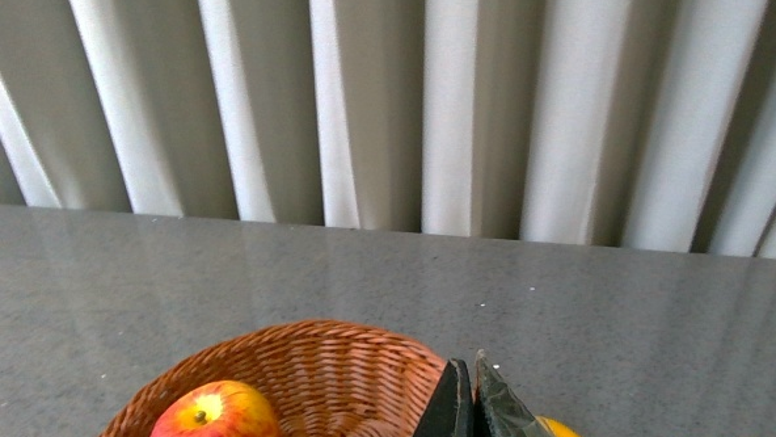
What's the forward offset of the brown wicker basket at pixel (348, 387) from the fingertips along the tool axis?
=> 9 inches in the pointing direction.
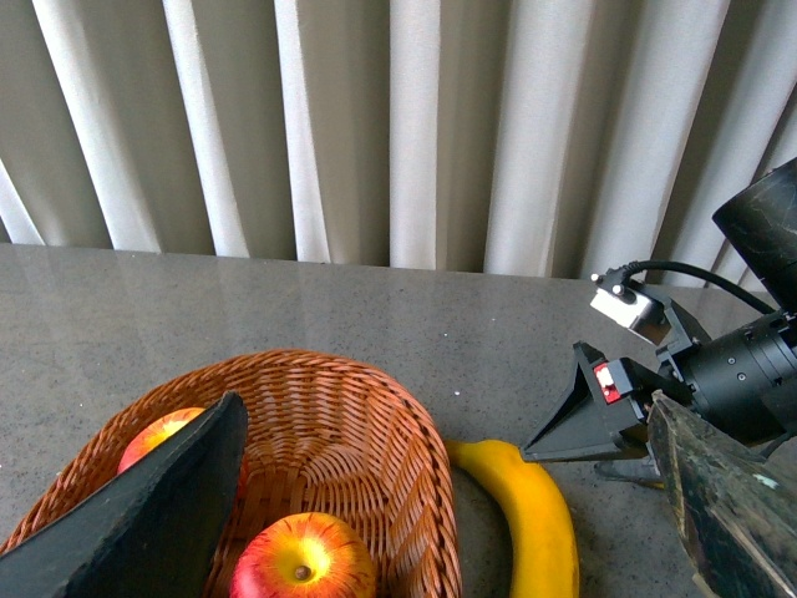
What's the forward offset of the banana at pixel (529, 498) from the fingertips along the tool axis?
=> 6 inches in the pointing direction.
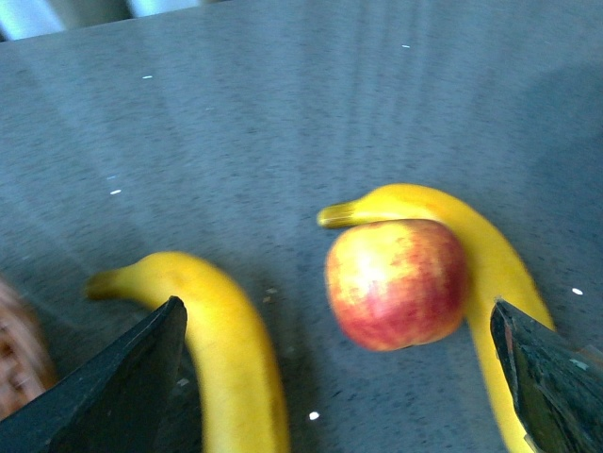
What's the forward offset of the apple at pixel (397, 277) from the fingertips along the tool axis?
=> 2 inches in the pointing direction.
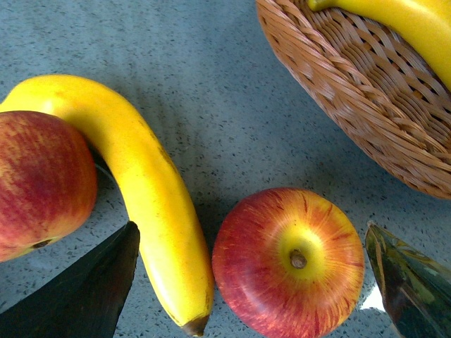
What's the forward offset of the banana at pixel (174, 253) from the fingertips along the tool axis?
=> 1 inch in the pointing direction.
